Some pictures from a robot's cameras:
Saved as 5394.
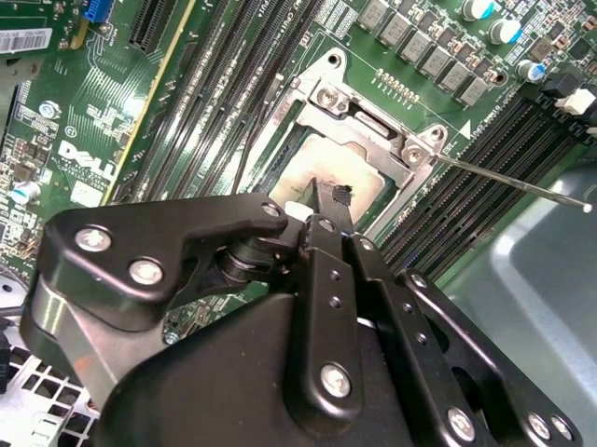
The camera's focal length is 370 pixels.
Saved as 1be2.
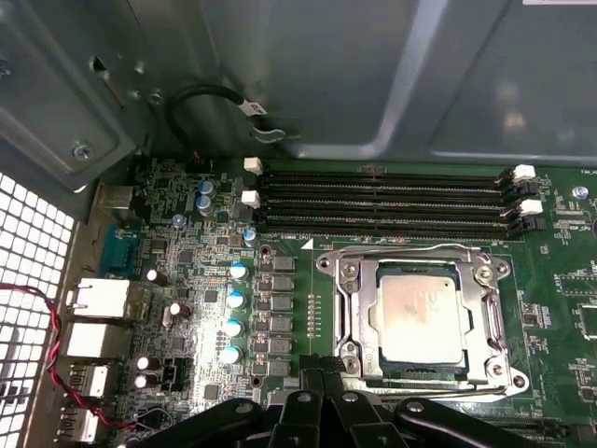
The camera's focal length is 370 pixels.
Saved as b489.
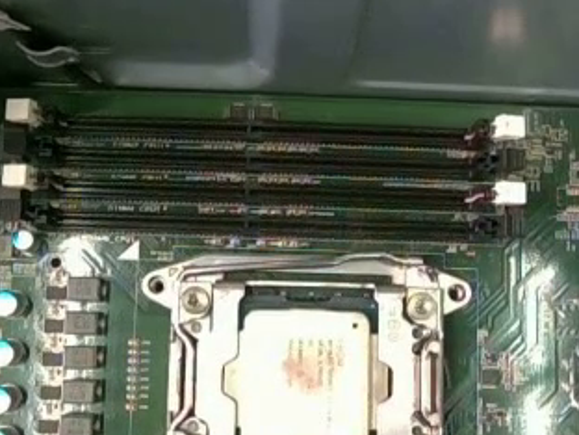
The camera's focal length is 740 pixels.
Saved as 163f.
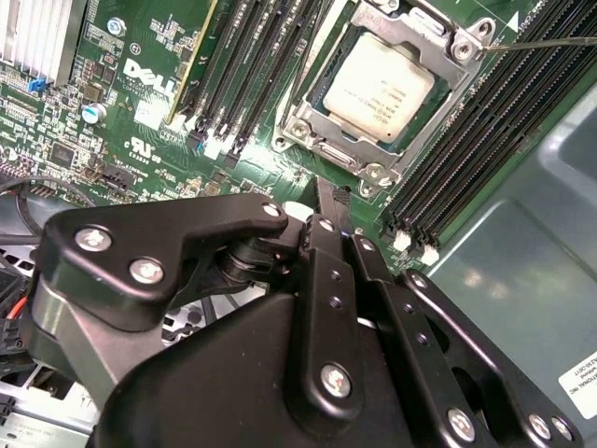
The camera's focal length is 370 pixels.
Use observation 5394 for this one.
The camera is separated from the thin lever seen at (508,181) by 0.12 m.
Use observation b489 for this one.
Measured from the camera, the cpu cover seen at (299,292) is 0.23 m away.
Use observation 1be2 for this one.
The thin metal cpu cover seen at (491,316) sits 0.18 m from the camera.
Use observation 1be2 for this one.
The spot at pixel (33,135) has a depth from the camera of 0.13 m.
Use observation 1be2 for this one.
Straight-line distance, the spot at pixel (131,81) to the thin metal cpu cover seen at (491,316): 0.20 m.
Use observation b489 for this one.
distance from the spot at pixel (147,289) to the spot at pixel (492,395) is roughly 0.11 m
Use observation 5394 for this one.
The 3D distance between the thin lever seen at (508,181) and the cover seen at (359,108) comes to 0.07 m.
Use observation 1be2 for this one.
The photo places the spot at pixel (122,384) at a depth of 0.18 m.
